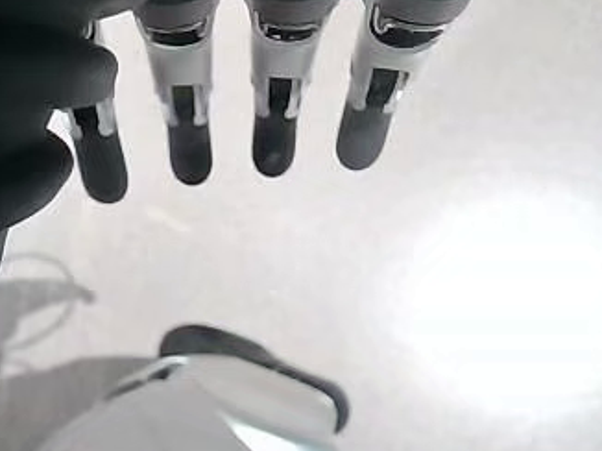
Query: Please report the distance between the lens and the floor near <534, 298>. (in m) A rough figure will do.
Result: Approximately 0.55 meters.
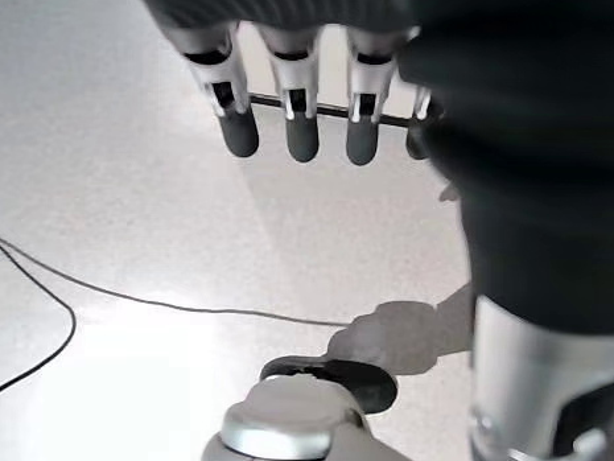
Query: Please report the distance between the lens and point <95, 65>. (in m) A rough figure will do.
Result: Approximately 0.74 meters.
